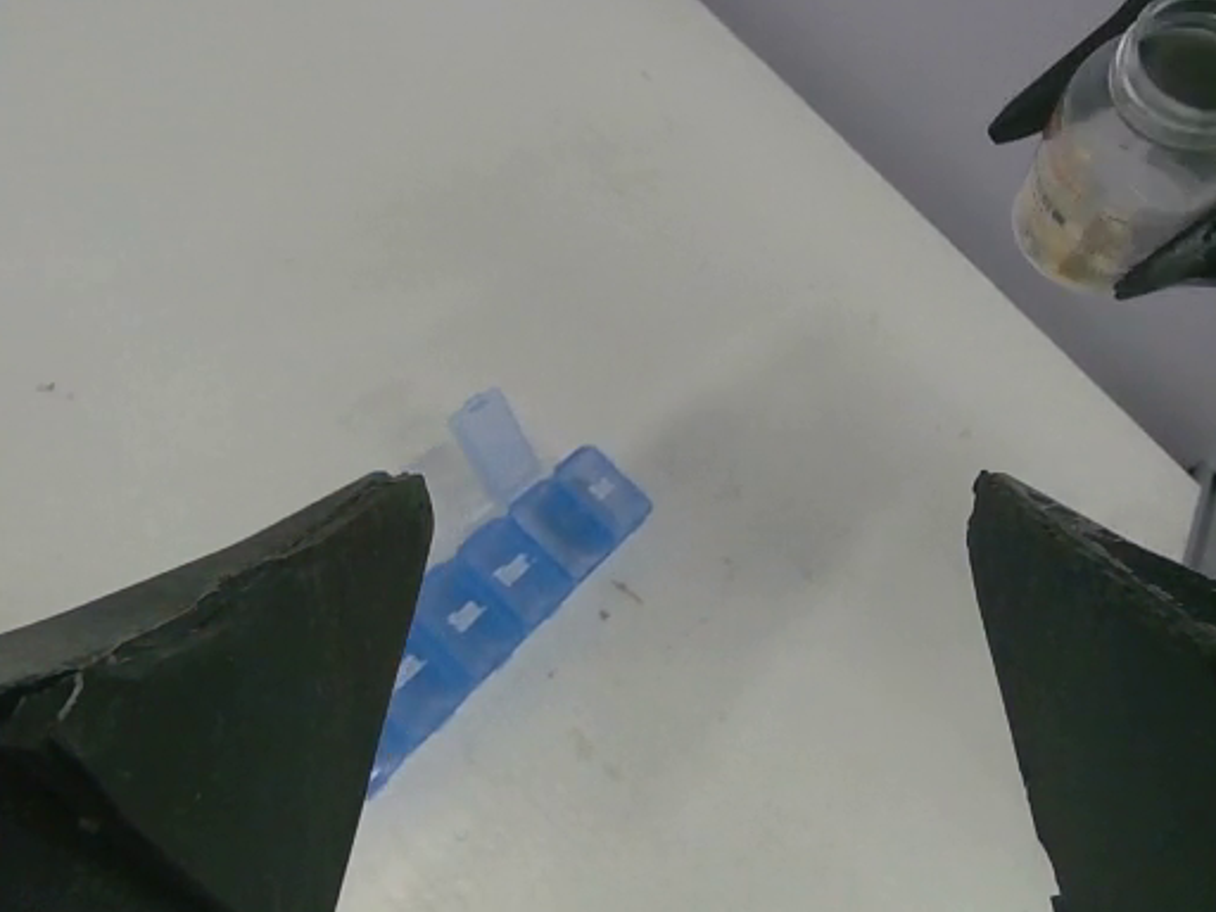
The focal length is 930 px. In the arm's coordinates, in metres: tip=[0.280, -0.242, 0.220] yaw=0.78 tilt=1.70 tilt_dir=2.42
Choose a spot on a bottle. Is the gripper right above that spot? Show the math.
Bottle: at (1153, 141)
Where the gripper would land: (362, 888)
Gap right in the picture: about 0.091 m
Gap up in the picture: about 0.104 m
Picture right, in the arm's axes = (cos(yaw), sin(yaw)) = (cos(0.78), sin(0.78)) = (0.711, 0.703)
Picture up, in the arm's axes = (-sin(yaw), cos(yaw)) = (-0.703, 0.711)
Move = gap right * picture right + gap up * picture up = 0.091 * (0.711, 0.703) + 0.104 * (-0.703, 0.711) = (-0.008, 0.138) m
New position = tip + move = (0.280, -0.242) + (-0.008, 0.138) = (0.272, -0.104) m
Length of the move = sqrt((-0.008)^2 + 0.138^2) = 0.138 m
Lined up (within 0.02 m)? 0.138 >= 0.02, so no
